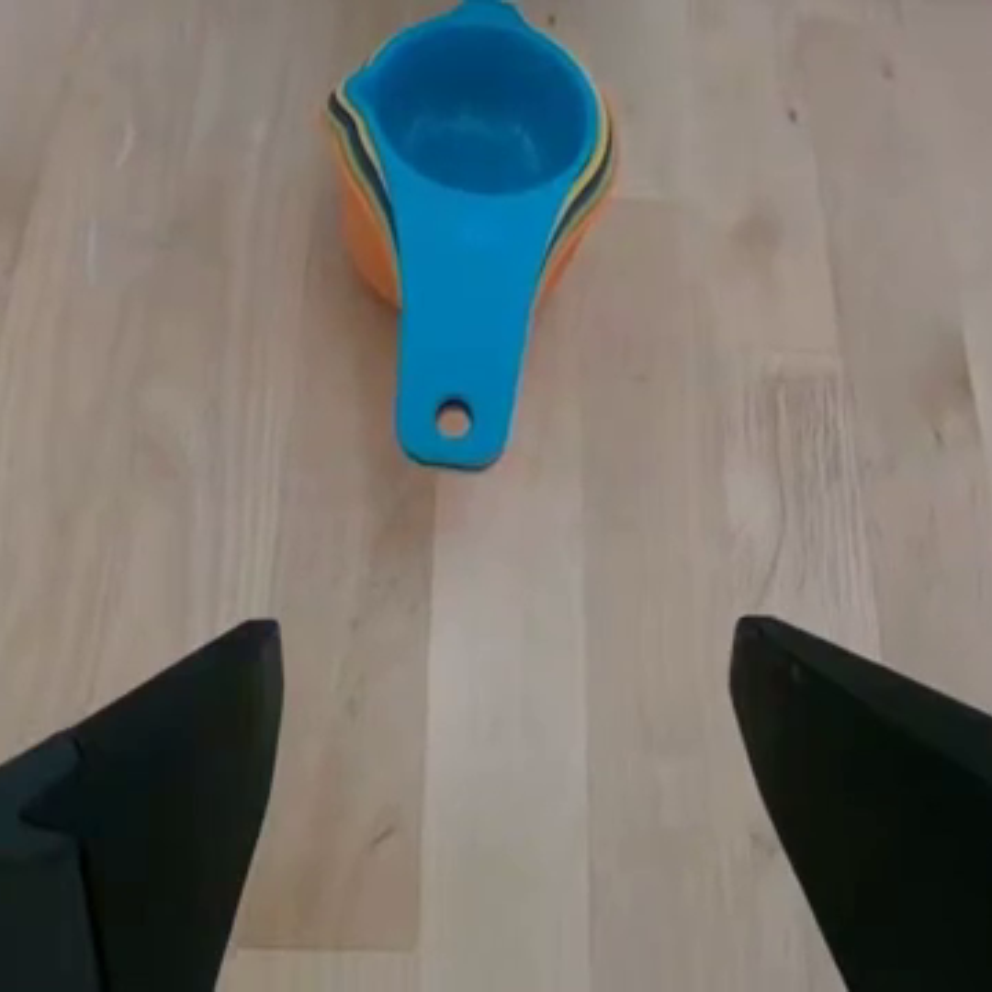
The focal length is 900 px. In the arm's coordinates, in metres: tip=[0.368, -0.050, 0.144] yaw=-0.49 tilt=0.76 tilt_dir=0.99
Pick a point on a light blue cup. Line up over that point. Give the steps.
Light blue cup: pixel (472, 114)
Spot straight below the gripper: (409, 775)
Gap right in the image ≈ 0.012 m
Gap up in the image ≈ 0.177 m
Image right, in the arm's axes = (cos(yaw), sin(yaw)) = (cos(-0.49), sin(-0.49)) = (0.882, -0.471)
Image up, in the arm's axes = (-sin(yaw), cos(yaw)) = (0.471, 0.882)
Move = gap right * image right + gap up * image up = 0.012 * (0.882, -0.471) + 0.177 * (0.471, 0.882) = (0.094, 0.150) m
Goal = tip + move = (0.368, -0.050) + (0.094, 0.150) = (0.462, 0.100) m
Distance to move = sqrt(0.094^2 + 0.150^2) = 0.177 m
Lined up to begin with (within 0.02 m)? 0.177 >= 0.02, so no
